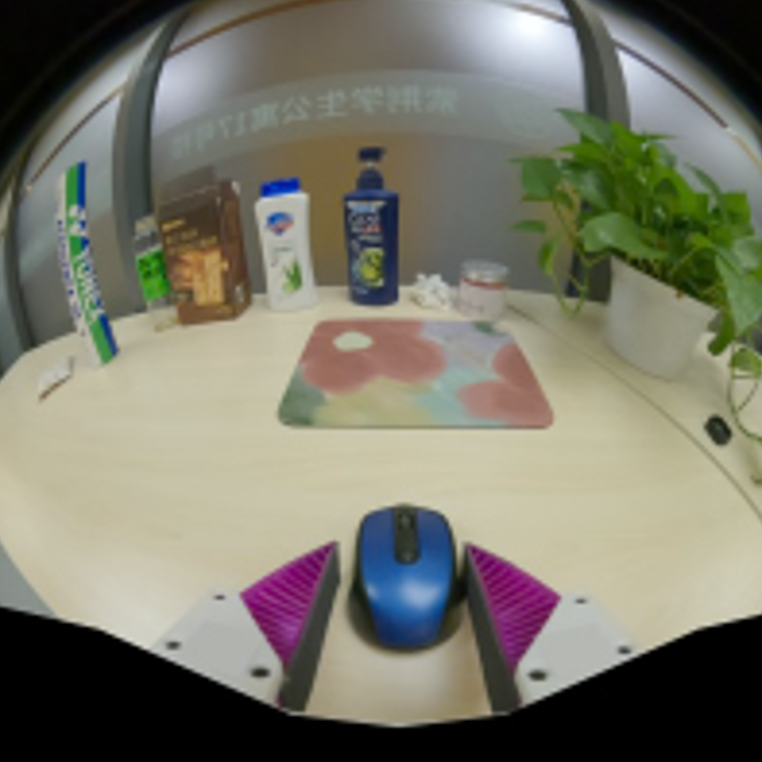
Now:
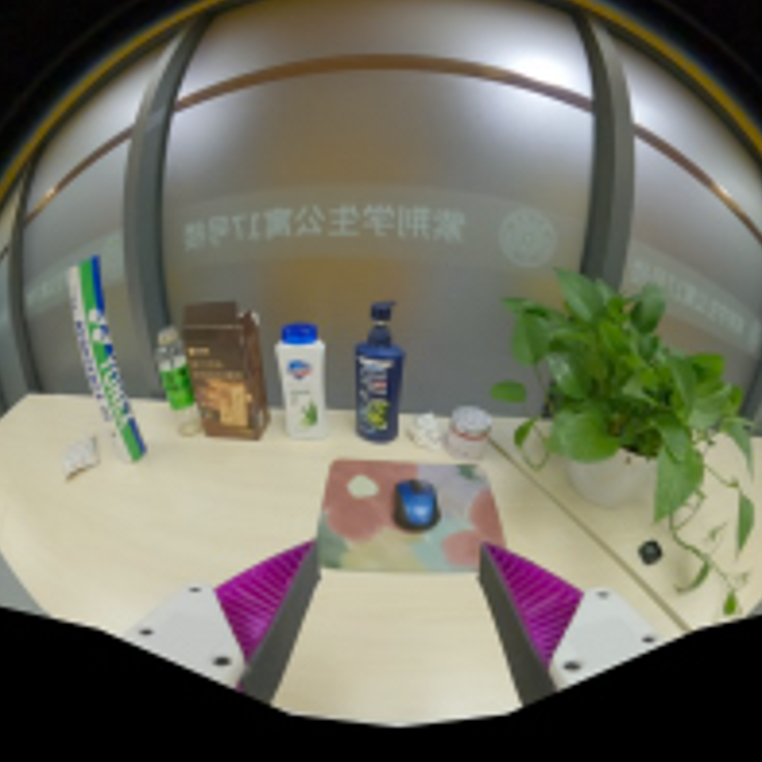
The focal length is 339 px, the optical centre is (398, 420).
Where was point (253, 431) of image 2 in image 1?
[230, 307]
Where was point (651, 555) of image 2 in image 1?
[720, 434]
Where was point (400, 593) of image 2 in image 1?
[399, 453]
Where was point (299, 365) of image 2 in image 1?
[280, 218]
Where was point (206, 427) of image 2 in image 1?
[182, 315]
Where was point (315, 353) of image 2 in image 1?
[297, 204]
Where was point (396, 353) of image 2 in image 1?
[389, 195]
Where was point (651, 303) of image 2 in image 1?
[663, 151]
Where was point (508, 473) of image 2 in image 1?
[537, 334]
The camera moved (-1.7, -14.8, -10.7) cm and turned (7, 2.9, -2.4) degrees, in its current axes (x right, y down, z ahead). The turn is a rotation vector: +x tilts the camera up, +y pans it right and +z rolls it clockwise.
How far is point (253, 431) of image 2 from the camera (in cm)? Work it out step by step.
Match in image 1: (230, 307)
Lens distortion: too large to triangulate
Depth by eye: about 56.8 cm
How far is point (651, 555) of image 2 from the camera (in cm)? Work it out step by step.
Match in image 1: (720, 434)
Lens distortion: too large to triangulate
Depth by eye: about 38.1 cm
